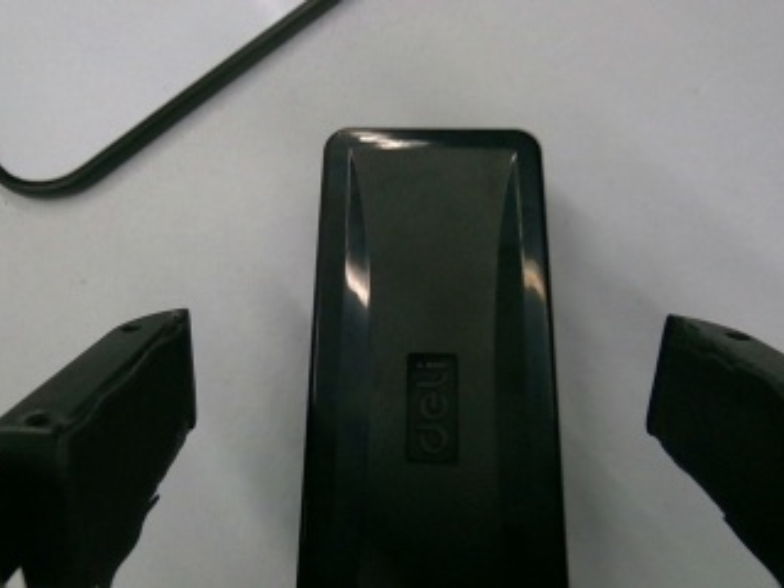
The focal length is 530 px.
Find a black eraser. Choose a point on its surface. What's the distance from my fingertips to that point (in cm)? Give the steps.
Where the fingertips would meet: at (408, 334), depth ≈ 11.2 cm
Black eraser: at (425, 368), depth ≈ 10.1 cm
Ahead = object depth - fingertip depth = 10.1 - 11.2 = -1.1 cm
Right of the fingertips ≈ 0.2 cm
Down from the fingertips ≈ 0.6 cm
Straight-line distance = √(ahead² + right² + down²) = √((-1.1)² + 0.2² + 0.6²) = 1.3 cm
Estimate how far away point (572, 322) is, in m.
0.132
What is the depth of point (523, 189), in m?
0.110
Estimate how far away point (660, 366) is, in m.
0.089
